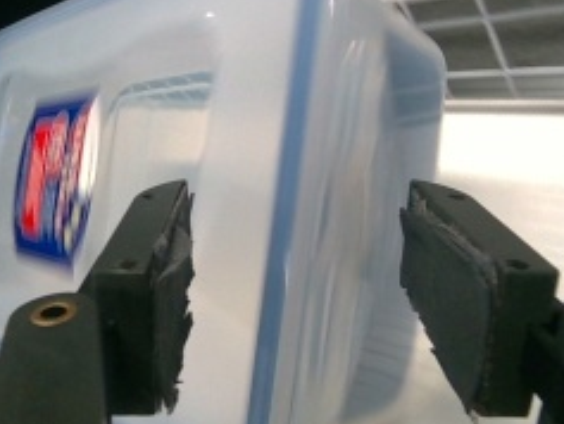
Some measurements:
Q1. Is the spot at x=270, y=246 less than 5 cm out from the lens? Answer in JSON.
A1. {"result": false}

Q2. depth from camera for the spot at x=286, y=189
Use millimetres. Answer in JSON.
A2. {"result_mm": 91}

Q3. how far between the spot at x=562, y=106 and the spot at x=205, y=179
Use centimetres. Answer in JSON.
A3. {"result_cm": 13.6}

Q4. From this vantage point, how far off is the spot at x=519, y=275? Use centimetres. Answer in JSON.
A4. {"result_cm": 7.0}

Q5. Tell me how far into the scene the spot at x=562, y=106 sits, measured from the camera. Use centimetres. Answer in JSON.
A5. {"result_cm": 17.9}

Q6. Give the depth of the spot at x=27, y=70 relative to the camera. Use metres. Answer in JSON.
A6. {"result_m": 0.198}

